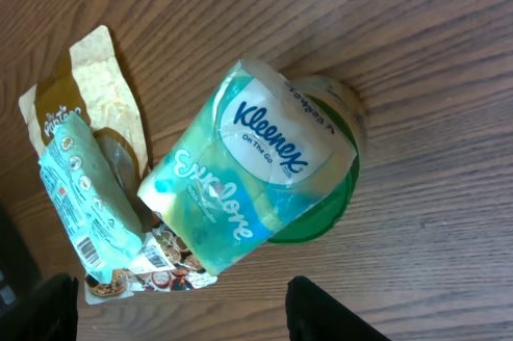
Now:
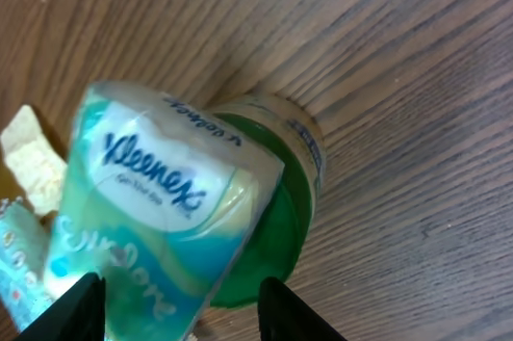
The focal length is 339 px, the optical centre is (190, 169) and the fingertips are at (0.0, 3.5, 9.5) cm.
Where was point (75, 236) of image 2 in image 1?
[186, 167]
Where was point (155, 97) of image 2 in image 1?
[279, 79]
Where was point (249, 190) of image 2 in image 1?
[337, 169]
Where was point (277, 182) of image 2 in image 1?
[350, 166]
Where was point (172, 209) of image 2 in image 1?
[278, 168]
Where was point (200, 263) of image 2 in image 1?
[283, 209]
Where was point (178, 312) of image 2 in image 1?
[252, 237]
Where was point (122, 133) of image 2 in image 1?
[253, 104]
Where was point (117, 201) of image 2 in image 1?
[235, 151]
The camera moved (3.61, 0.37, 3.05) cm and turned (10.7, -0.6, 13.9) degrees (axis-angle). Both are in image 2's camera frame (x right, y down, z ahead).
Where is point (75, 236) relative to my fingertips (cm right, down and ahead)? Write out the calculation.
In image 1: (186, 167)
Lens distortion: small
Corrected for the turn = (186, 167) rotated by (-10.7, 0.6, -13.9) degrees = (197, 231)
Disparity in x = 197 - 75 = 122 px
Pixels from centre = 197 - 190 = 7 px
Depth = (focal length * move right - pixels from centre * move ahead) / disparity = (339 * 3.61 - 7 * 3.05) / 122 = (1223.79 - 21.35) / 122 = 1202.44 / 122 = 9.9 cm
Right of the camera = (x - centre x) * depth / focal length = (75 - 190) * 9.9 / 339 = -3.4 cm
Down from the camera = (y - centre y) * depth / focal length = (236 - 169) * 9.9 / 339 = 2.0 cm
From the fingertips = (right, down, depth) - fingertips = (-3.4, 2.0, 9.9) - (0.0, 3.5, 9.5) = (-3.4, -1.5, 0.4) cm
Would closing now pinch that exact spot? maybe
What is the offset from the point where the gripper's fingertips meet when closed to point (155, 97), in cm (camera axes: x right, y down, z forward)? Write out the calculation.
In image 1: (279, 79)
Lens distortion: small
Corrected for the turn = (279, 79) rotated by (-10.7, 0.6, -13.9) degrees = (264, 125)
Disparity in x = 264 - 155 = 109 px
Pixels from centre = 264 - 190 = 74 px
Depth = (focal length * move right - pixels from centre * move ahead) / disparity = (339 * 3.61 - 74 * 3.05) / 109 = (1223.79 - 225.7) / 109 = 998.09 / 109 = 9.2 cm
Right of the camera = (x - centre x) * depth / focal length = (155 - 190) * 9.2 / 339 = -0.9 cm
Down from the camera = (y - centre y) * depth / focal length = (97 - 169) * 9.2 / 339 = -2.0 cm
From the fingertips = (right, down, depth) - fingertips = (-0.9, -2.0, 9.2) - (0.0, 3.5, 9.5) = (-0.9, -5.5, -0.3) cm
Would closing now pinch that exact spot? no
